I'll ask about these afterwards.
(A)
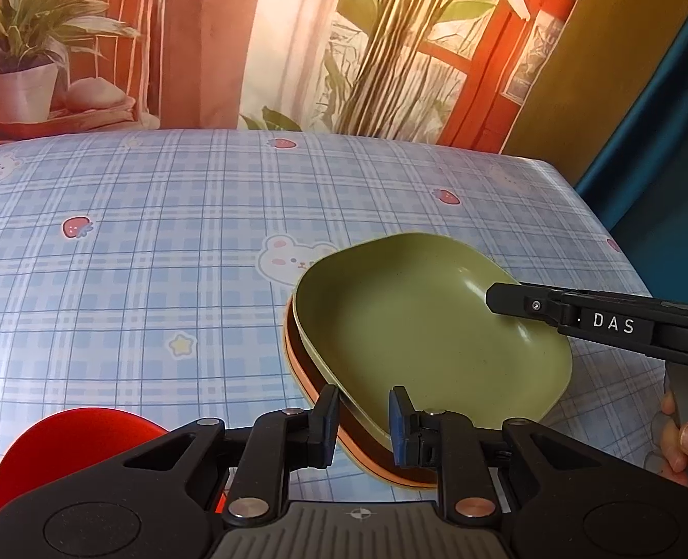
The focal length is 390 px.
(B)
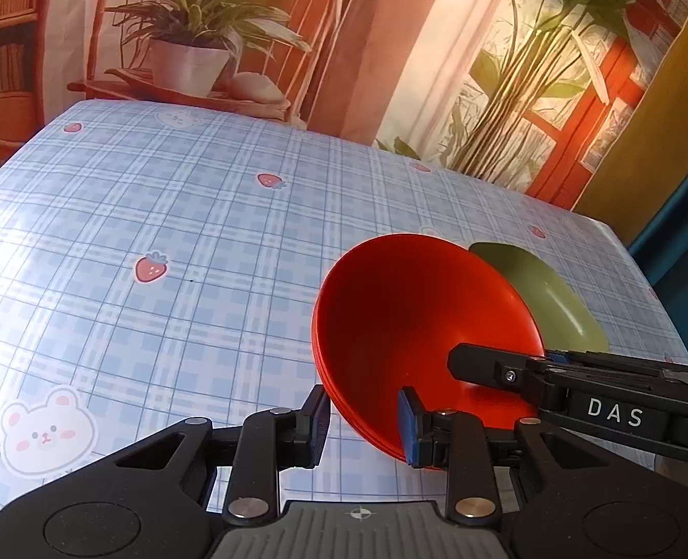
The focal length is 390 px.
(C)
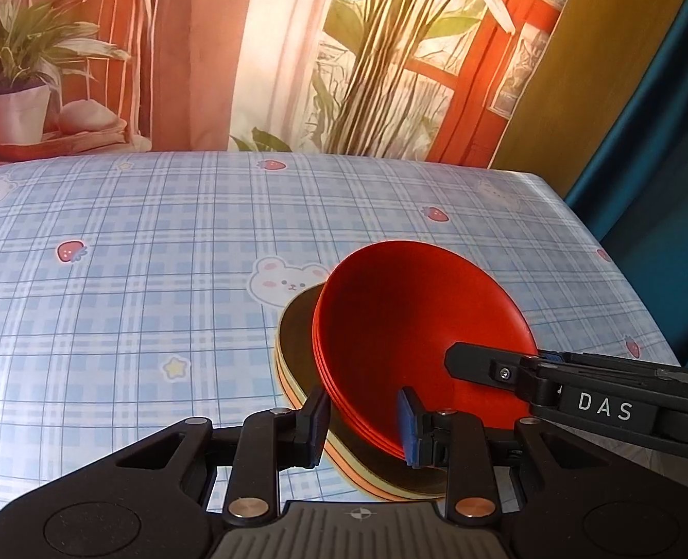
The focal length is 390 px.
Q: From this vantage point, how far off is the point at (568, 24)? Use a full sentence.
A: From where the picture was taken, the point at (568, 24) is about 17.8 inches away.
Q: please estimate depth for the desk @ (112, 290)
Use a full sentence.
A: From the viewpoint of this photo, the desk @ (112, 290) is 9.7 inches away.
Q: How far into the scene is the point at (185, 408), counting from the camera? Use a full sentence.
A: Looking through the camera, the point at (185, 408) is about 8.2 inches away.
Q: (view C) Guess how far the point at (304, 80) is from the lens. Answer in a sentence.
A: The camera's distance to the point at (304, 80) comes out to 17.3 inches.
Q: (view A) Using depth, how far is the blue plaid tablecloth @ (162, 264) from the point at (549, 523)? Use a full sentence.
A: The distance separating the blue plaid tablecloth @ (162, 264) and the point at (549, 523) is roughly 10.6 inches.
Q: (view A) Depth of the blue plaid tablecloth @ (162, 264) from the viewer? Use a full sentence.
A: The camera is separated from the blue plaid tablecloth @ (162, 264) by 10.0 inches.
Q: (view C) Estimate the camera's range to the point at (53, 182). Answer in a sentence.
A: The camera's distance to the point at (53, 182) comes out to 12.0 inches.
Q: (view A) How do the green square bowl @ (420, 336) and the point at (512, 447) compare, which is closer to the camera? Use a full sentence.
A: Of the green square bowl @ (420, 336) and the point at (512, 447), the lower depth value goes to the point at (512, 447).
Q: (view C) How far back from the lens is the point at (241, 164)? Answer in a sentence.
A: The camera's distance to the point at (241, 164) comes out to 15.2 inches.
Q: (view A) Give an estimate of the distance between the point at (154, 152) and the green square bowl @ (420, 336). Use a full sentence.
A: distance from the point at (154, 152) to the green square bowl @ (420, 336) is roughly 12.1 inches
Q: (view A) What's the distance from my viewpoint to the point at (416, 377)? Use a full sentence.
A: The point at (416, 377) lies at roughly 7.3 inches from the camera.
